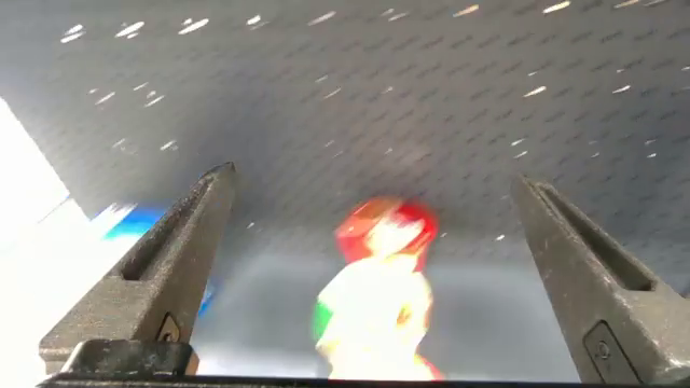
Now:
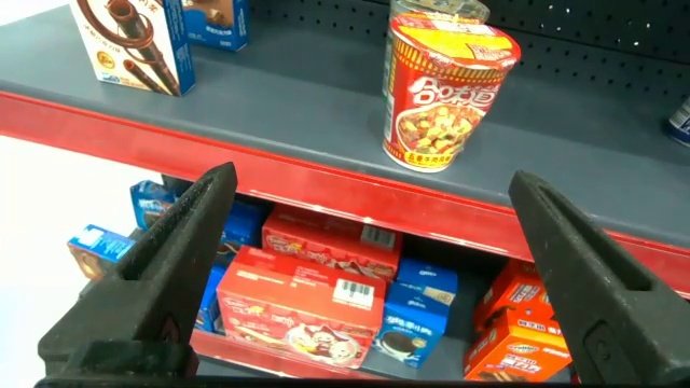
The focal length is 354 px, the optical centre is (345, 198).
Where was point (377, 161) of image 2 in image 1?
out of view
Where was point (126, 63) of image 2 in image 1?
out of view
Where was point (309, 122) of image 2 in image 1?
out of view
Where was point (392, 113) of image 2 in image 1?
out of view
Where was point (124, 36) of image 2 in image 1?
out of view
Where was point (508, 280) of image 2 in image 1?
out of view
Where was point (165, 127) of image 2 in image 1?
out of view
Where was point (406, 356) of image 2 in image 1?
out of view
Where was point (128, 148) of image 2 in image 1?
out of view
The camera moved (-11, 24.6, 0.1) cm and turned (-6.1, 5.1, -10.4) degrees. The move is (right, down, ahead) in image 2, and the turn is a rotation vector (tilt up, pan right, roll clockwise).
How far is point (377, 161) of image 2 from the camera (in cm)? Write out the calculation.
In image 1: out of view, so can't triangulate
Estimated depth ≈ 30.8 cm
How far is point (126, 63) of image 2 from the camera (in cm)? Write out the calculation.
In image 1: out of view, so can't triangulate
Estimated depth ≈ 31.4 cm
